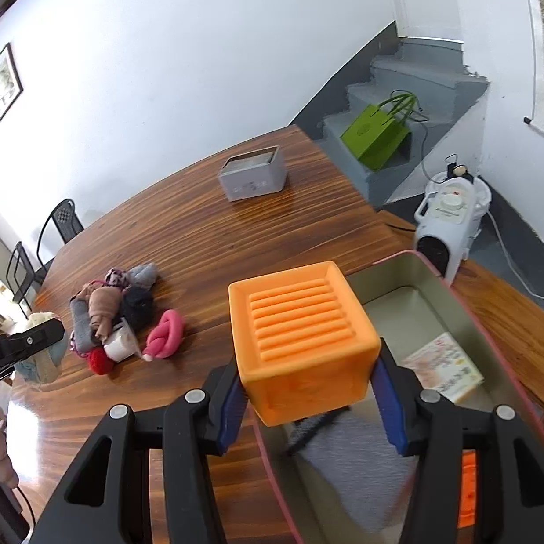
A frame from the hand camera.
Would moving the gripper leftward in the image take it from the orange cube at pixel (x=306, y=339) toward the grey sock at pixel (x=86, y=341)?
yes
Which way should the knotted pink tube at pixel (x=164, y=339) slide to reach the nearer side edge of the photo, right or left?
left
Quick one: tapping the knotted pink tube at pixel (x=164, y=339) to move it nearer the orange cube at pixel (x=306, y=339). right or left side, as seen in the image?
left
